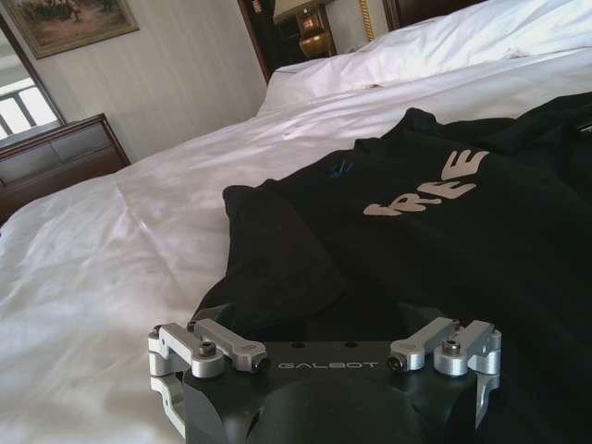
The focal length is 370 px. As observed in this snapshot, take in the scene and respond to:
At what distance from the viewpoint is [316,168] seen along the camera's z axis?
1.706 feet

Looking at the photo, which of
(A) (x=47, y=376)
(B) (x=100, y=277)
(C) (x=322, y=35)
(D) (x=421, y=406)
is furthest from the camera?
(C) (x=322, y=35)

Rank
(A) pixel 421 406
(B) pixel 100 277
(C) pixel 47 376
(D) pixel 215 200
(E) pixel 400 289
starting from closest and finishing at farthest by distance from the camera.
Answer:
(A) pixel 421 406 → (E) pixel 400 289 → (C) pixel 47 376 → (B) pixel 100 277 → (D) pixel 215 200

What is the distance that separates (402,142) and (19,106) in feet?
10.28

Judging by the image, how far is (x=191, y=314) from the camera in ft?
0.97

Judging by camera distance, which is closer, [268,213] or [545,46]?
[268,213]

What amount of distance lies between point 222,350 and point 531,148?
0.37 metres

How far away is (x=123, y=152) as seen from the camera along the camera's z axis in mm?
2661

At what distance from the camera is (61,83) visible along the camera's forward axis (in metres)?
2.75

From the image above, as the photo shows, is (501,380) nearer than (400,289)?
Yes

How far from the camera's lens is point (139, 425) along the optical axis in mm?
197

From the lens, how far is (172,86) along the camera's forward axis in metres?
3.17

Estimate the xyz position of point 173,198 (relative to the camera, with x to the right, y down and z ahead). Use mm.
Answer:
(-224, -53, 658)

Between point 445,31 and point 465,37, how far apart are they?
0.218 ft

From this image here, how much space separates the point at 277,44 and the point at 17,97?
2135 mm

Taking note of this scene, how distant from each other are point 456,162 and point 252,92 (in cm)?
346.8

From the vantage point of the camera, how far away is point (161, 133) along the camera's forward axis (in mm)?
3196

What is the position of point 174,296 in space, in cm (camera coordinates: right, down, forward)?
(-11.0, 6.2, 32.6)

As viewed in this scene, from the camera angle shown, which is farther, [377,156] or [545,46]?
[545,46]

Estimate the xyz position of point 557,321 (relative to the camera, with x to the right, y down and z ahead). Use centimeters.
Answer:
(12.5, 4.5, 17.3)

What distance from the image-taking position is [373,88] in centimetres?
99.1

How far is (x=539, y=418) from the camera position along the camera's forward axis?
0.14m

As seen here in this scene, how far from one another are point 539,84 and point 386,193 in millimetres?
346
